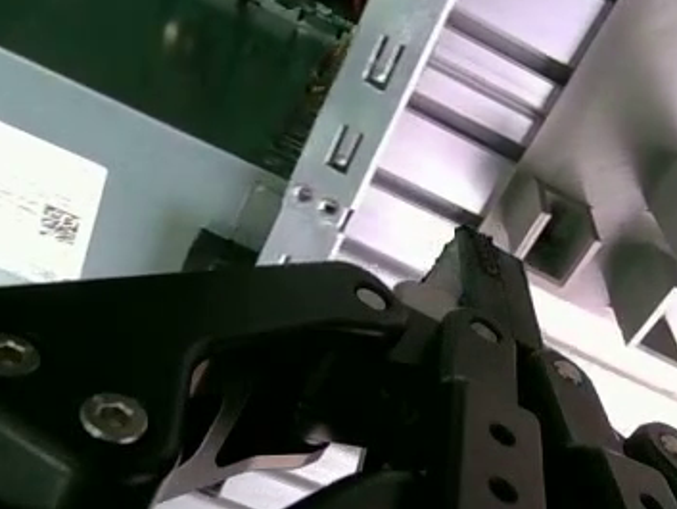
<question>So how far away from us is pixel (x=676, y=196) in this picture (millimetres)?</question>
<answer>About 322 millimetres.</answer>
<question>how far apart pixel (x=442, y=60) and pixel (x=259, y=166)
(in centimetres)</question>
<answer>About 16.4 centimetres.</answer>
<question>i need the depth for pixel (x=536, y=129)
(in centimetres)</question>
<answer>About 34.4 centimetres.</answer>
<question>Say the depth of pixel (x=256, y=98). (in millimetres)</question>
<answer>About 241 millimetres.</answer>
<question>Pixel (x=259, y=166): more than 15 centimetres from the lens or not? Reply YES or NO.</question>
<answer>YES.</answer>
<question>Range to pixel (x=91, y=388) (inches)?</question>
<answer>About 3.2 inches.</answer>
